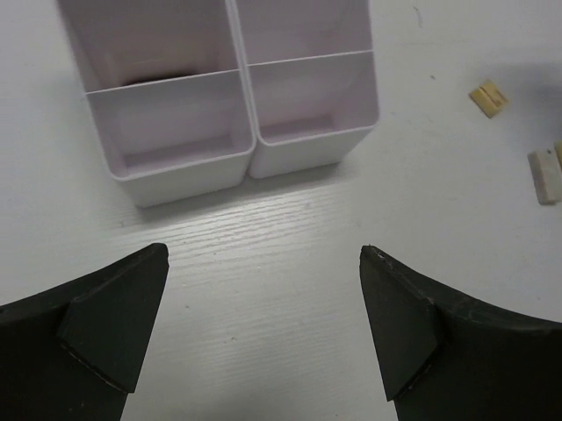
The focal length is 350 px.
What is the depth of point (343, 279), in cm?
29.0
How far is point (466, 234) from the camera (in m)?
0.322
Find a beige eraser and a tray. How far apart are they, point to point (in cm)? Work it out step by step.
Beige eraser: at (546, 178), depth ~ 34.2 cm
Tray: at (246, 132), depth ~ 23.9 cm
Gap across the image ~ 29.3 cm
Depth gap = 34.2 - 23.9 = 10.3 cm
Straight-line distance = sqrt(gap across the image**2 + depth gap**2) = sqrt(29.3**2 + 10.3**2) = 31.1 cm
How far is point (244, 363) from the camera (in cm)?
26.0
